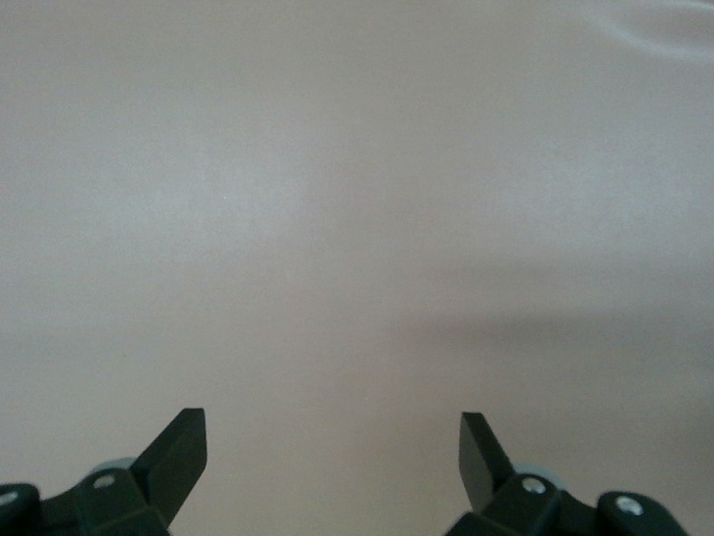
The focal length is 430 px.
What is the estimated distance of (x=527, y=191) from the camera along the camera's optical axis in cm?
60.3

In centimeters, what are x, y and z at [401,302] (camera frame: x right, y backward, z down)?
(5.8, -61.6, 4.2)

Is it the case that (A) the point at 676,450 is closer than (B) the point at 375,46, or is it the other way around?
(B) the point at 375,46

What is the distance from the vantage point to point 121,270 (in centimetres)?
61.1

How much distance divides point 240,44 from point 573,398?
2.255ft

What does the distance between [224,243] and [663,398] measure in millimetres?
674

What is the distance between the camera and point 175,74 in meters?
0.587

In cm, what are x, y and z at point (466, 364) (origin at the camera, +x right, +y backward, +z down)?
(15.4, -62.5, 13.3)

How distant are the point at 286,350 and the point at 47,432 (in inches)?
14.81

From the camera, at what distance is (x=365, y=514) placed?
644 millimetres

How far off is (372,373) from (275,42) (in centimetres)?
47.8

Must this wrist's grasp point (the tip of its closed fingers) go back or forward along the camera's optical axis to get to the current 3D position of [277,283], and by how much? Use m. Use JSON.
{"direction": "forward", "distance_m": 0.449}

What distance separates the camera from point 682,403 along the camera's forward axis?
62.9 centimetres

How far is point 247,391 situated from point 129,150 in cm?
37.7

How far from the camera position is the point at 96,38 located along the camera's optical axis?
582 millimetres

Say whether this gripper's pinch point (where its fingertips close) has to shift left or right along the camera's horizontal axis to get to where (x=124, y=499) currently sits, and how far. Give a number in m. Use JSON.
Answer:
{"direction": "left", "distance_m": 0.045}

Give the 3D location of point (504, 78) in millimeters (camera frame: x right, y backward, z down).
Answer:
(198, -589, -266)

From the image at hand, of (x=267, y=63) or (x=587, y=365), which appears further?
(x=587, y=365)

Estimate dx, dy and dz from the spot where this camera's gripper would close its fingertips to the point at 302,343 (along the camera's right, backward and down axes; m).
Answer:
(-0.072, -0.457, 0.039)

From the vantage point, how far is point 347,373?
24.62 inches

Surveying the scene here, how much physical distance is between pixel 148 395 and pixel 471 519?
25.45 inches

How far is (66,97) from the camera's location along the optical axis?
0.589 meters

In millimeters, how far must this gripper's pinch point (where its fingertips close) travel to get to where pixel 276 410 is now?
499

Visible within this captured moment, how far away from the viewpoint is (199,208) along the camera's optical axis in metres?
0.604

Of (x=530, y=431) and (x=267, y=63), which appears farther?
(x=530, y=431)
